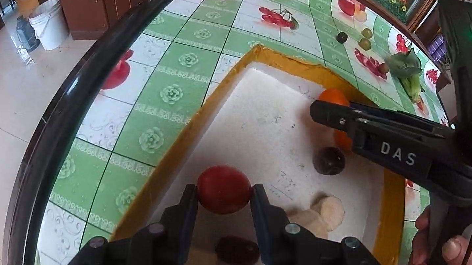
[request] If this photo were flipped top-to-bottom, would the dark fruit at (329, 159) be to the left or right of the red tomato at (223, 187)?
[reply] Right.
[request] With the camera turned upside down around its lens axis, which side of the red tomato at (223, 187) would the dark fruit at (329, 159) be on, right or left?
[reply] Left.
